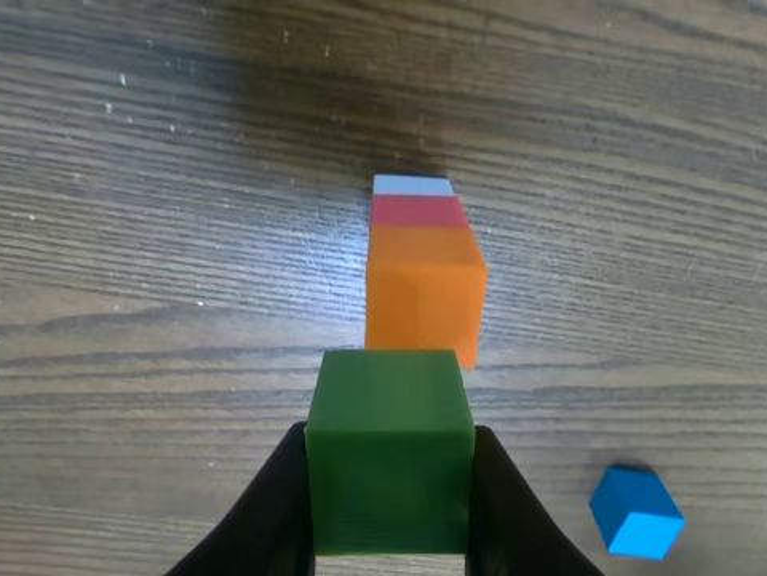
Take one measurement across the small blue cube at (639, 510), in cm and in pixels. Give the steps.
True span ≈ 3.4 cm
Opposite edges: (599, 531), (669, 496)
Span in the image = √((669 - 599)² + (531 - 496)²) = 78 px
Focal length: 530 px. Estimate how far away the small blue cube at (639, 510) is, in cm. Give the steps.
Depth = focal length × true span / span in the image = 530 × 3.4 / 78 = 23.1 cm
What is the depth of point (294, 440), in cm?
9.0
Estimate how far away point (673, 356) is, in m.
0.21
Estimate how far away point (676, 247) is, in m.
0.19
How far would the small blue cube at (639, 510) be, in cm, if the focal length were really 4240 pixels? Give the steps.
Depth = focal length × true span / span in the image = 4240 × 3.4 / 78 = 184.8 cm
